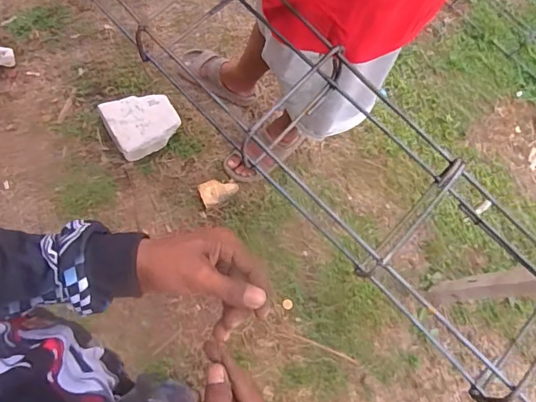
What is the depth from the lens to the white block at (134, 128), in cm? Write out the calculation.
Edges: (110, 137), (174, 107)
True size parallel to the image plane ≈ 22.3 cm
Apparent size = √((174 - 110)² + (137 - 107)²) = 71 px
Focal length ≈ 470 px
Distance from the camera = focal length · true size / apparent size = 470 · 22.3 / 71 = 147.6 cm
